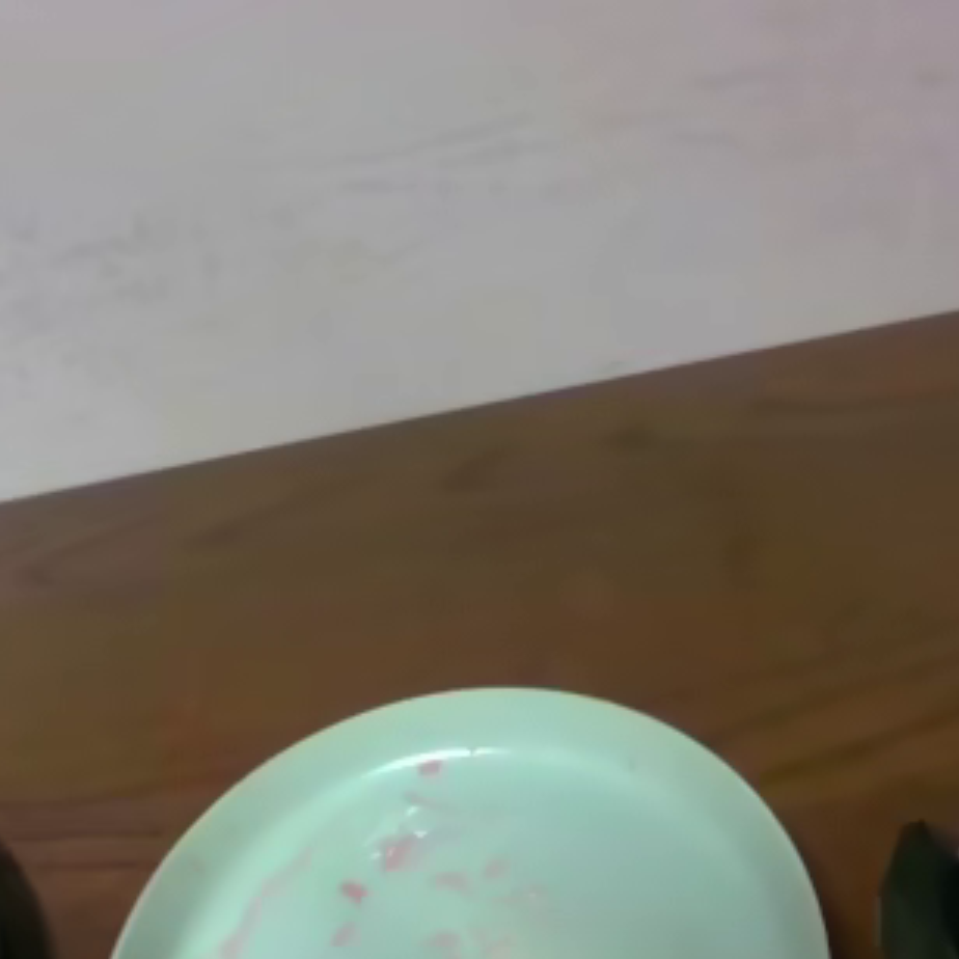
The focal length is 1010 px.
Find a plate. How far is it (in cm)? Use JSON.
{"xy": [474, 923], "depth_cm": 28.5}
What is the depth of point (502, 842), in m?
0.30
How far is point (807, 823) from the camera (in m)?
0.30
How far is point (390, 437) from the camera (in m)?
0.60
